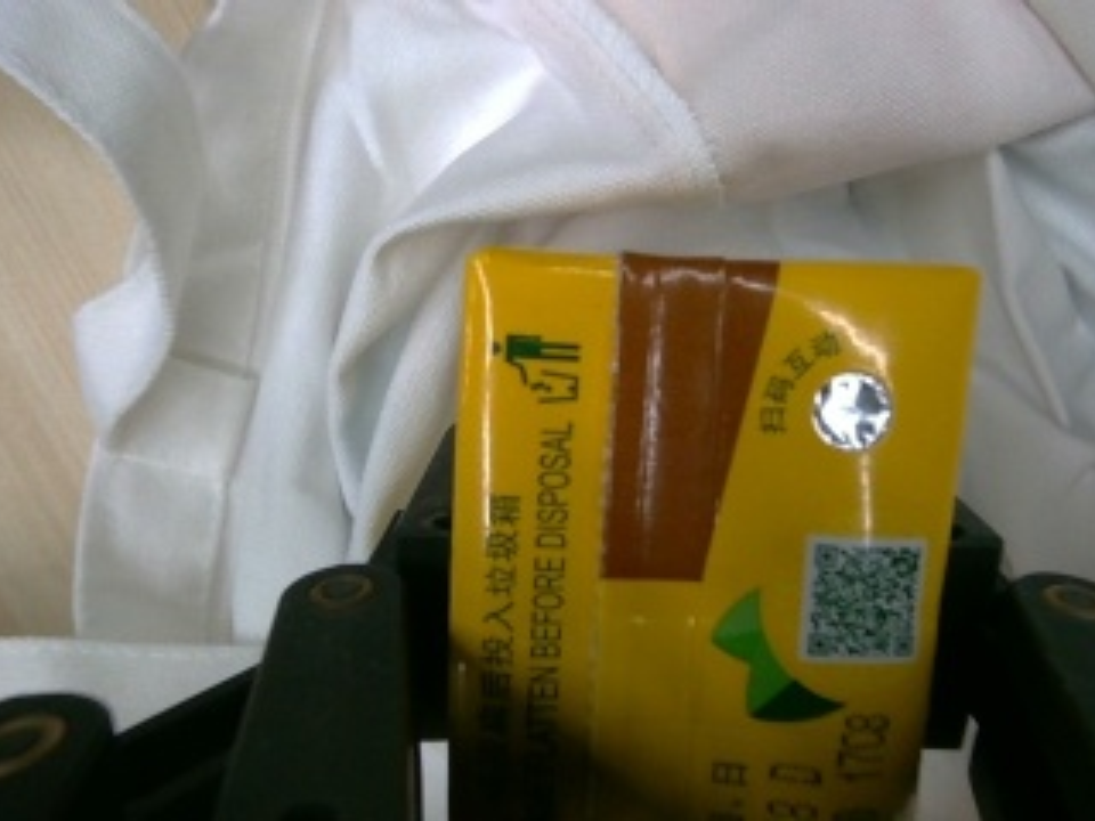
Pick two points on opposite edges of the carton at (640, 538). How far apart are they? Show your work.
Physical span ~ 4.6 cm
Opposite edges: (453, 532), (945, 549)
Span in pixels = sqrt((945 - 453)**2 + (549 - 532)**2) = 492 px
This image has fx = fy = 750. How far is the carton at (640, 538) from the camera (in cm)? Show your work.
Depth = focal length * physical span / span in pixels = 750 * 4.6 / 492 = 7.0 cm
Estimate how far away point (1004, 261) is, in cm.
15.5
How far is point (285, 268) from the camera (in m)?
0.161
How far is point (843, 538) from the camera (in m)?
0.069
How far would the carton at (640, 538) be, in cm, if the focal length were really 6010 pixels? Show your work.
Depth = focal length * physical span / span in pixels = 6010 * 4.6 / 492 = 56.2 cm
